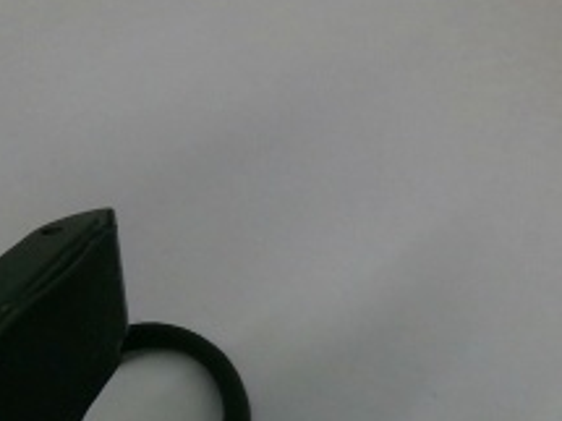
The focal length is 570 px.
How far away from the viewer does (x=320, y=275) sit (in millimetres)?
147

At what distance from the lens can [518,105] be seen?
187mm

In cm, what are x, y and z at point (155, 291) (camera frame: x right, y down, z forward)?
(-3.1, 2.0, 14.4)

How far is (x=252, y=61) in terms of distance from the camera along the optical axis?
7.68 inches

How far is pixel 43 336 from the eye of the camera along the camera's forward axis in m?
0.070

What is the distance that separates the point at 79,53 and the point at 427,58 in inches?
4.76

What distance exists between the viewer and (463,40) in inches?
8.12

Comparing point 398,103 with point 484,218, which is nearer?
point 484,218

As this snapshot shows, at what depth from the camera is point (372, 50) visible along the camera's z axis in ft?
0.660

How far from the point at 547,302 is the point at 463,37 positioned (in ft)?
0.357

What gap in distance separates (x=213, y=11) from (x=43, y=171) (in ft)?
0.290

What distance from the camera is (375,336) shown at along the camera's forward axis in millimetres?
138

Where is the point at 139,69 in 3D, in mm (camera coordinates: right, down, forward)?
(-47, -47, 191)

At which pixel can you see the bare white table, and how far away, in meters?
(291,79), 0.190 meters

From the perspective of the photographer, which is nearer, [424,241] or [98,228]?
[98,228]

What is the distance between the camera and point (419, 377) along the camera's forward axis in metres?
0.132

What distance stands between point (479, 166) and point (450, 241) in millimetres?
31

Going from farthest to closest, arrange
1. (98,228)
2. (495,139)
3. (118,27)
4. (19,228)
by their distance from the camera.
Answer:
(118,27) → (495,139) → (19,228) → (98,228)
